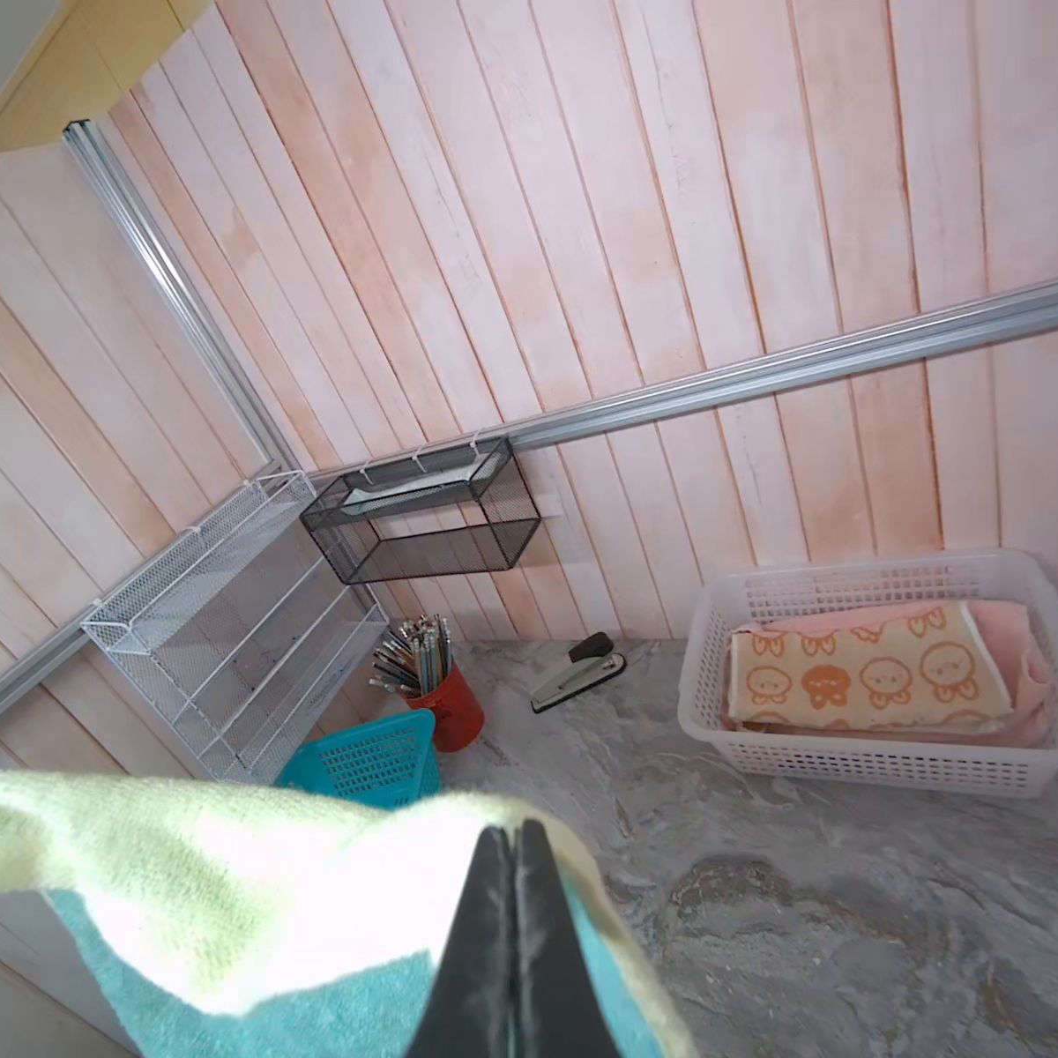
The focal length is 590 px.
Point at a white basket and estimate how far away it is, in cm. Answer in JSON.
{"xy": [763, 597], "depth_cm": 80.8}
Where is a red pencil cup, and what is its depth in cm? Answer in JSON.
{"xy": [451, 703], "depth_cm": 88.1}
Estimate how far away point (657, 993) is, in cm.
6.4
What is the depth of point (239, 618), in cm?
85.0
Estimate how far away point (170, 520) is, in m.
0.89
